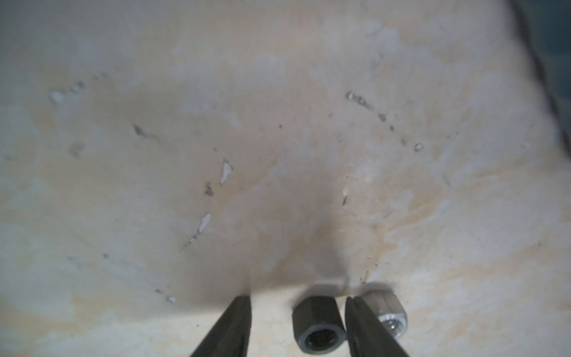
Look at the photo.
- How far sideways must you move the gripper to be aligned with the black nut @ (318, 324)? Give it in mm.
- Right by 11 mm.
- lateral/vertical alignment correction for the silver nut @ (391, 314)
Give it in mm.
- Right by 48 mm; down by 7 mm.
